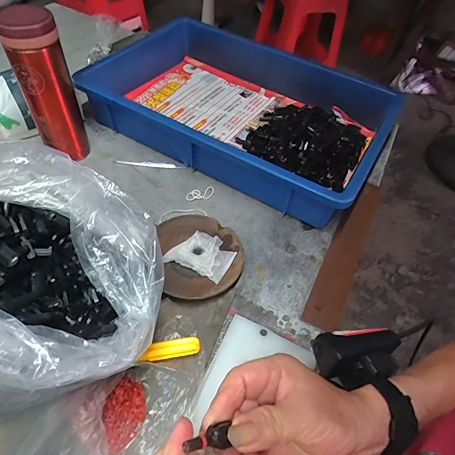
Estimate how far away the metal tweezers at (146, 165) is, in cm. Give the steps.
Edges: (115, 162), (186, 167)
Real size across the view ≈ 10.5 cm
Apparent size = √((186 − 115)² + (167 − 162)²) = 71 px
Focal length ≈ 350 px
Depth = focal length × real size ÷ apparent size = 350 × 10.5 ÷ 71 = 51.8 cm
